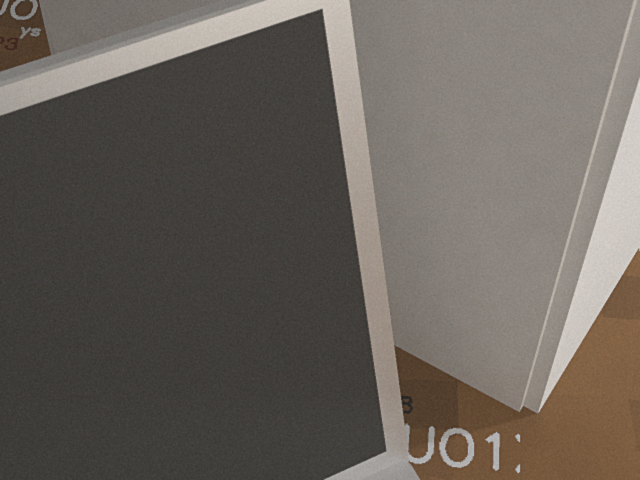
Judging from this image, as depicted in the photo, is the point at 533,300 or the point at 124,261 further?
the point at 533,300

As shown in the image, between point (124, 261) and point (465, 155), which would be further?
point (465, 155)

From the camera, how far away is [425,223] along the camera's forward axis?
0.452 meters

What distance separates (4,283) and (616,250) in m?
0.246

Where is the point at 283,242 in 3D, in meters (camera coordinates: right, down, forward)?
(-0.012, 0.001, 0.400)

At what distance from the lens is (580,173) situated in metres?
0.387

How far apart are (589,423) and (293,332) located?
151mm

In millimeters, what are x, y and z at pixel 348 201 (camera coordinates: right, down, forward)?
(9, -13, 403)

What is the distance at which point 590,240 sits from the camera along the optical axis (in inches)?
16.25

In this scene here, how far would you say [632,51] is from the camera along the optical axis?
13.64 inches

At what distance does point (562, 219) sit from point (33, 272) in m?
0.172

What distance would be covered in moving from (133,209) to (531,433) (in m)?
0.212

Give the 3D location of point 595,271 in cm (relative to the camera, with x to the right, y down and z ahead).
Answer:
(10.3, 1.2, 46.1)

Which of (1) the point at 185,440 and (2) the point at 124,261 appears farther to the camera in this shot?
(1) the point at 185,440

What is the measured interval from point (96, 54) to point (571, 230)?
0.558 ft

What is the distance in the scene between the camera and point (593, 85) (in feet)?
1.177

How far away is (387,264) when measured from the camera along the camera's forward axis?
48.5cm

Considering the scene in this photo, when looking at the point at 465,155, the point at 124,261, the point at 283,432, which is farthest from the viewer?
the point at 283,432

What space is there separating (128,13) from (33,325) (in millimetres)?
146

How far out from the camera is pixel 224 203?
38.2 centimetres

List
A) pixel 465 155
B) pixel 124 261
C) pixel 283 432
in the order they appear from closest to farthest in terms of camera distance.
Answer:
pixel 124 261, pixel 465 155, pixel 283 432

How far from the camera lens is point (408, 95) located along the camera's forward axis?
1.338 ft

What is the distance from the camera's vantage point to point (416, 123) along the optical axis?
0.415 m
